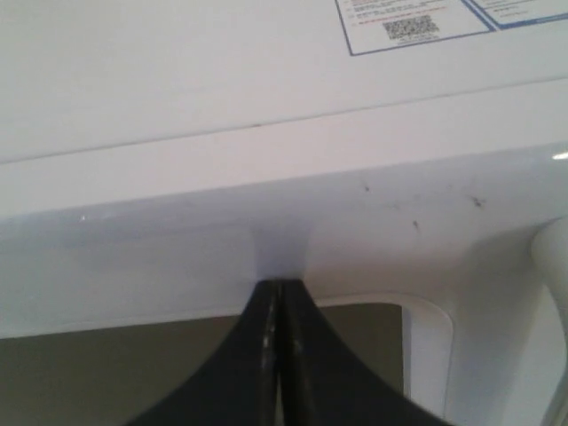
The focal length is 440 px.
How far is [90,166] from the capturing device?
0.360 ft

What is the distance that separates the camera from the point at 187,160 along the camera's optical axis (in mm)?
107

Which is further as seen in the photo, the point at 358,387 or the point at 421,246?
the point at 421,246

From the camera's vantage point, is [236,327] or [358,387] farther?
[236,327]

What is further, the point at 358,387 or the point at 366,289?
the point at 366,289

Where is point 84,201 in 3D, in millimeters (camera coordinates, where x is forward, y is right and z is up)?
(103, -46, -2)

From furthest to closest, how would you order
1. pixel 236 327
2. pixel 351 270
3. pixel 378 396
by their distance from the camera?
pixel 351 270
pixel 236 327
pixel 378 396

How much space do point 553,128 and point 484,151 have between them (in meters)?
0.017

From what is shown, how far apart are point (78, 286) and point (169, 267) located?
0.082ft

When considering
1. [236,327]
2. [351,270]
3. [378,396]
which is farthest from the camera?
[351,270]

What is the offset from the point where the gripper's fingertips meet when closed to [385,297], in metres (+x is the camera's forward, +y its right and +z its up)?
(0.001, 0.029, 0.003)

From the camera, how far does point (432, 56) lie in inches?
5.10

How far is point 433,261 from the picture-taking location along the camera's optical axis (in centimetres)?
11.3

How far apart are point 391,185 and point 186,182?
47mm

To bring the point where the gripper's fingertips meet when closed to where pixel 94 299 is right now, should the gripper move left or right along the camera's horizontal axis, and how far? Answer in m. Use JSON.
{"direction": "left", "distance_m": 0.050}

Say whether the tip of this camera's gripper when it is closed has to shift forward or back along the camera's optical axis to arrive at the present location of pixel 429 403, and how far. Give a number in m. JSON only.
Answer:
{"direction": "forward", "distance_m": 0.038}

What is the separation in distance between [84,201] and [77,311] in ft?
0.123

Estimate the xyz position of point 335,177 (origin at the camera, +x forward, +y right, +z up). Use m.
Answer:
(0.099, 0.012, 0.004)

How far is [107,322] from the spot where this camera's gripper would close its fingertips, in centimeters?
5.0

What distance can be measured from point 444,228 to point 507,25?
0.239 feet

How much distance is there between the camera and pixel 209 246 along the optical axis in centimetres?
10.8

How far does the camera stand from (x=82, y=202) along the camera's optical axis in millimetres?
102

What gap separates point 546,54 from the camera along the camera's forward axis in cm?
12.2

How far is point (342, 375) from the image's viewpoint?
0.073 m

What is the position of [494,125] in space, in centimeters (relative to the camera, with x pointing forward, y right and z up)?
(10.2, 4.9, 1.6)

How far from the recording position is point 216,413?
6.1cm
